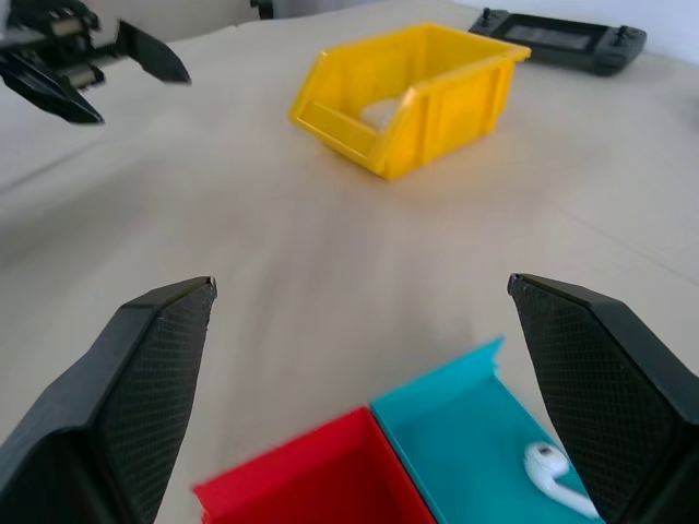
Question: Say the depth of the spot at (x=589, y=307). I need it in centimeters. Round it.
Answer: 7cm

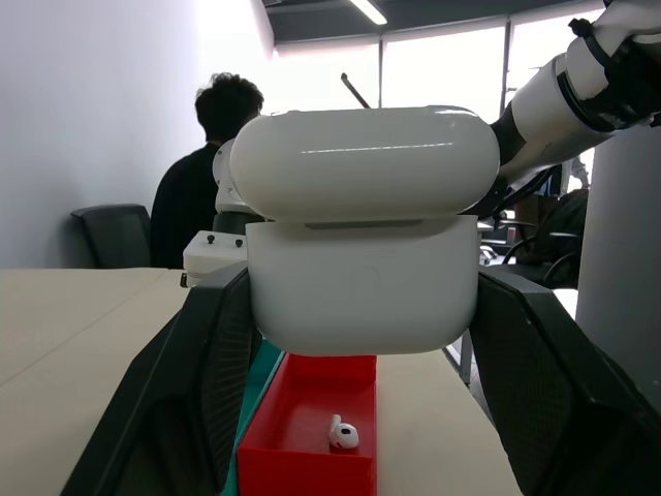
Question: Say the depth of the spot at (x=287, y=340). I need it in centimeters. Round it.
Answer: 9cm

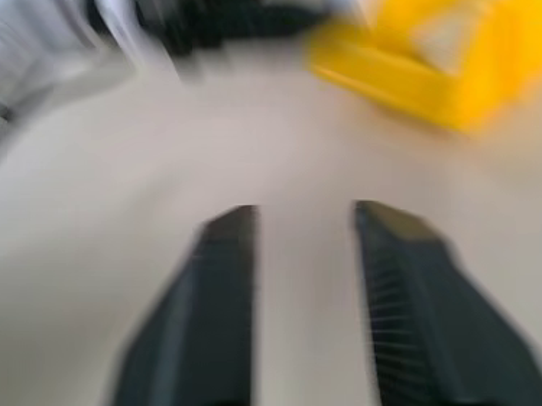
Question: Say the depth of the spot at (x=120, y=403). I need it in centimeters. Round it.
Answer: 6cm

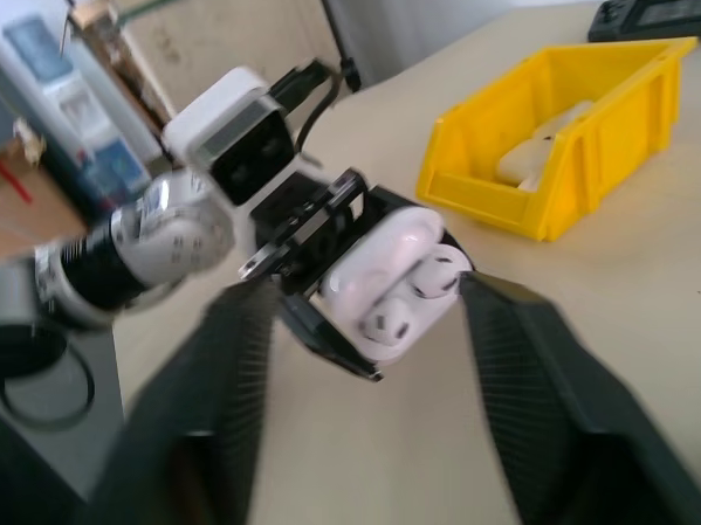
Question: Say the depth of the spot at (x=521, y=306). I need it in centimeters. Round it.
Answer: 8cm

